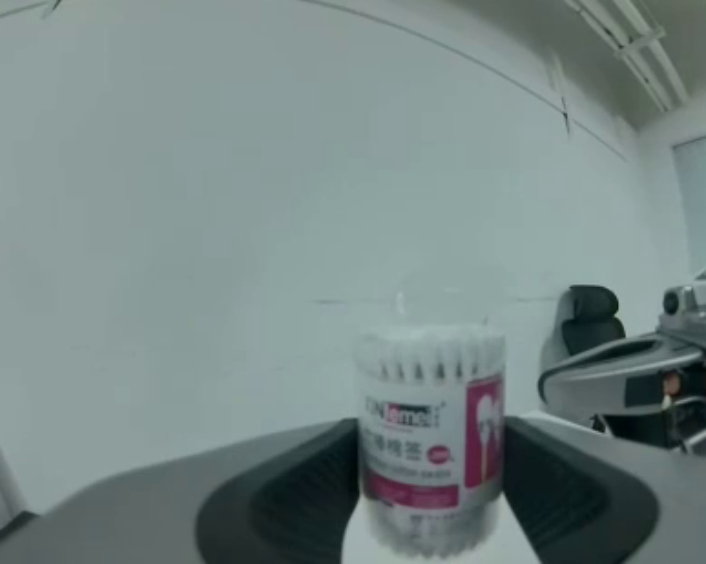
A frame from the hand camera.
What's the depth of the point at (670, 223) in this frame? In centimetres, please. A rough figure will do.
127 centimetres
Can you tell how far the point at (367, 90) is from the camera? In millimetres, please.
828 millimetres
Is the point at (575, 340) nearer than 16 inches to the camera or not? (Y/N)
N
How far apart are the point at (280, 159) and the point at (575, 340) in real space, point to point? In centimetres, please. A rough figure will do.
121 centimetres
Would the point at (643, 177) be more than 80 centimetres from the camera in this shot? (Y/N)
Y
